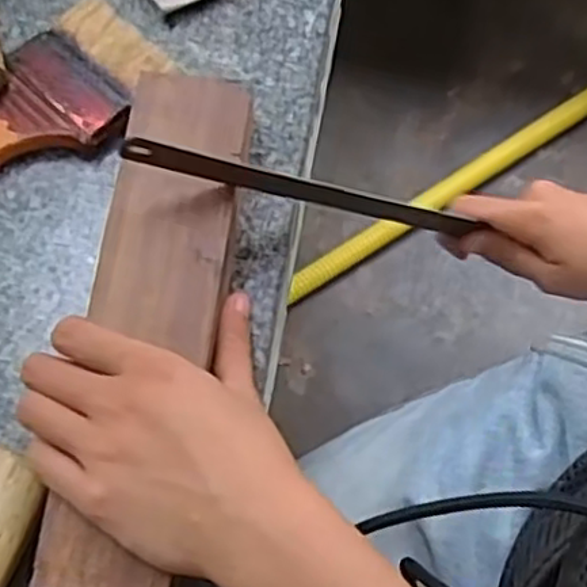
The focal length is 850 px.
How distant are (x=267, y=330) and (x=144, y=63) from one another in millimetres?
155

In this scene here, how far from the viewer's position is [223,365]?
0.370m

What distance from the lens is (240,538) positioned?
0.309m

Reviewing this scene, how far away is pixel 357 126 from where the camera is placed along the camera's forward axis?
1.160 meters

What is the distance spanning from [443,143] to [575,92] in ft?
0.626

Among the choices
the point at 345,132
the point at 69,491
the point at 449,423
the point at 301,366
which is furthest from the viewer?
the point at 345,132

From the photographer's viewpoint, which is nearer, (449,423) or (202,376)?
(202,376)

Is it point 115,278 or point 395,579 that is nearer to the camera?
point 395,579

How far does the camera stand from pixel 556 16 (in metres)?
1.183

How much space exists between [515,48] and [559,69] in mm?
67

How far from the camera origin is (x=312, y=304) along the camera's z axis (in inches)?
41.02

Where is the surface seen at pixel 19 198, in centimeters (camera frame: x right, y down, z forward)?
(-13.7, -4.7, 43.2)

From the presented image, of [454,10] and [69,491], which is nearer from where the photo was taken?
[69,491]

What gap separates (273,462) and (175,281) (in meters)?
0.101

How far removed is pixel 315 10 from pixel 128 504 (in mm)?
289

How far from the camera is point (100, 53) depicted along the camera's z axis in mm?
449

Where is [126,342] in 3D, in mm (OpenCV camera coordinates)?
(-68, 20, 350)

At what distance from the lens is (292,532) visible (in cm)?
30.4

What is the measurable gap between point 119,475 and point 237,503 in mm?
48

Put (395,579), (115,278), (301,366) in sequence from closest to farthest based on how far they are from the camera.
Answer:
(395,579) < (115,278) < (301,366)

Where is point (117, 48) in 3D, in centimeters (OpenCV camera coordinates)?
(-9.1, -12.6, 45.0)

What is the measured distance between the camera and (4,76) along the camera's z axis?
1.438 ft

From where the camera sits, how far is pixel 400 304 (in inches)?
41.35
